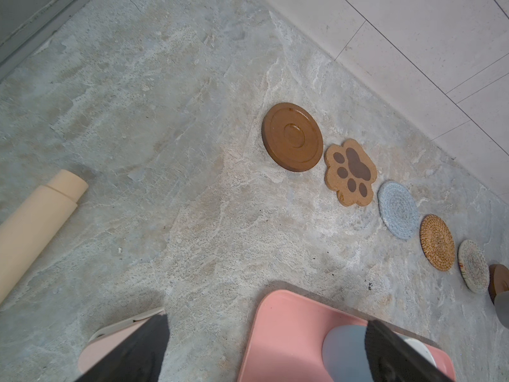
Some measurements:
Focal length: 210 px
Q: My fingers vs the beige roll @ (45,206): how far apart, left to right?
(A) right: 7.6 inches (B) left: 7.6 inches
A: (B)
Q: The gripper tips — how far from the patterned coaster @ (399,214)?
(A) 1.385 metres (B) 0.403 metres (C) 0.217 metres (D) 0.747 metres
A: (B)
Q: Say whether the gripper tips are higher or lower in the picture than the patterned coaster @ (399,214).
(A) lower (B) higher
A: (A)
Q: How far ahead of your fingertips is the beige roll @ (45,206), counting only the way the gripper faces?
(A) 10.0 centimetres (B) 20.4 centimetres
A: (A)
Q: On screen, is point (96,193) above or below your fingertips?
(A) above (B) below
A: (A)
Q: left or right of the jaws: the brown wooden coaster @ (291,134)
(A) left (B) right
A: (B)
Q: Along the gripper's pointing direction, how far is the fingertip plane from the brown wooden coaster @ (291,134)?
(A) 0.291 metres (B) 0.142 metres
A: (A)
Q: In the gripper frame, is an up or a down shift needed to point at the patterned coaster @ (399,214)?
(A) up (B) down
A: (B)
